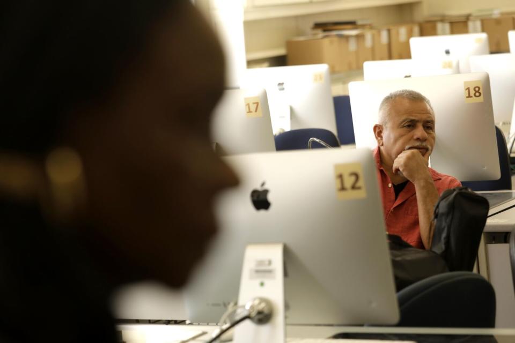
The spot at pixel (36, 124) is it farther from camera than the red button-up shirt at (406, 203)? no
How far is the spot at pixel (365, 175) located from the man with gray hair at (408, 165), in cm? My estimate is 94.9 centimetres.
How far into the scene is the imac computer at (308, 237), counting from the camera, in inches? Looks like 100.3 inches.
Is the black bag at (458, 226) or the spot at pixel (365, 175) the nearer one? The spot at pixel (365, 175) is nearer.
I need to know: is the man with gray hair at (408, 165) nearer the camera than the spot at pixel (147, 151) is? no
